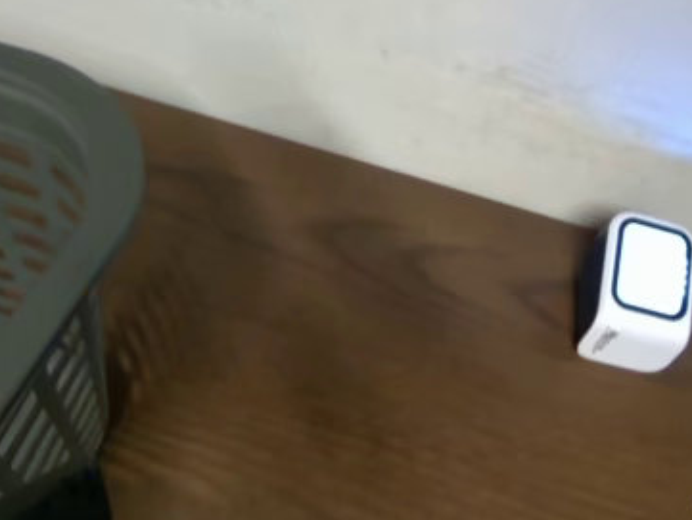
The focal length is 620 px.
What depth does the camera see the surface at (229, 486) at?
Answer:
45.6 cm
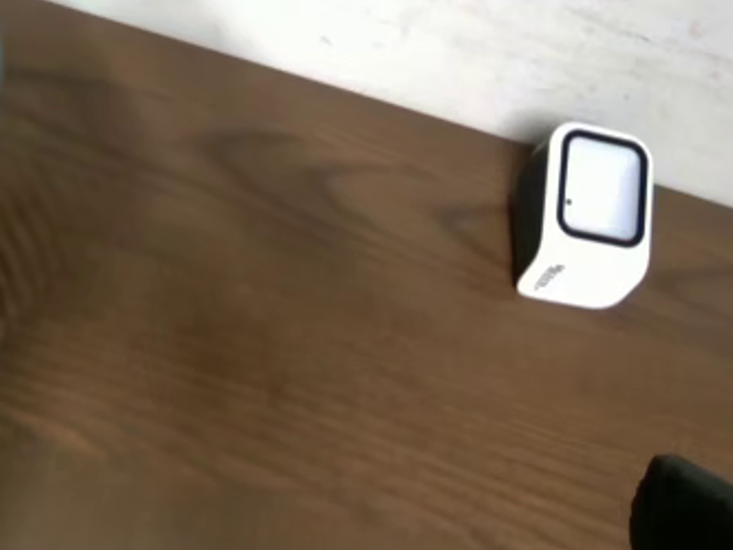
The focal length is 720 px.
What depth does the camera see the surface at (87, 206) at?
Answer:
50.7 cm
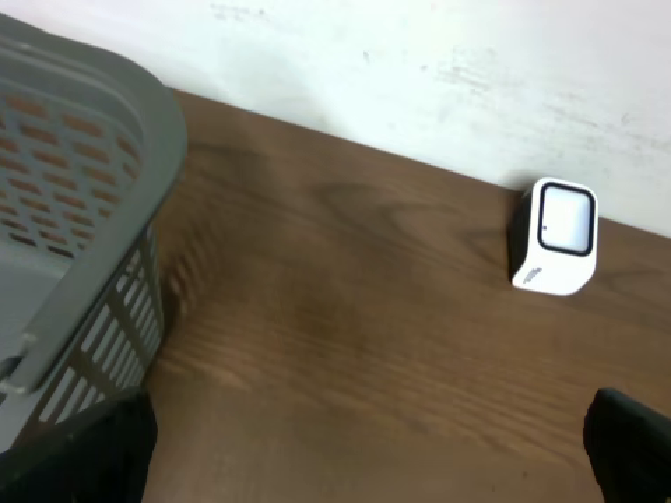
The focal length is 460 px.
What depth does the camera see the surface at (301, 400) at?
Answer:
45.5 cm
